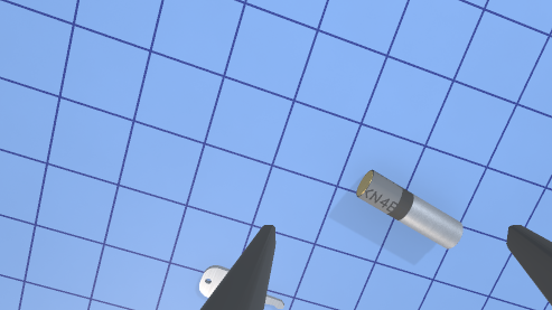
Operator: What's the camera's distance to the battery near (410, 209)? I need it in cm.
Robot: 21.9
Operator: Relative to the hand, does the key near (215, 278) fall on the left or right?
Robot: left
Operator: From the wrist camera view, is the battery near (410, 209) on the gripper's left side? Yes or no?
Robot: no
Operator: How big is the gap between the gripper tips and the spot at pixel (507, 272)? I need it in cm.
Robot: 13.7
Operator: What is the depth gap between the gripper fingertips and the key near (215, 278), along the approach direction only? I need it in cm.
Robot: 6.8
